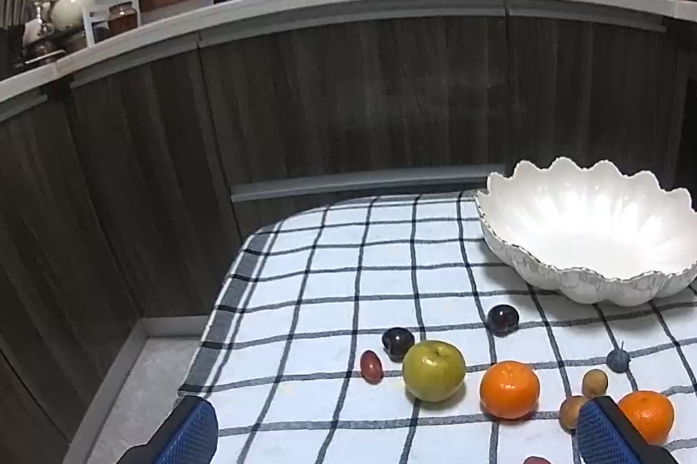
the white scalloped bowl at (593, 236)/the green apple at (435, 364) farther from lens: the white scalloped bowl
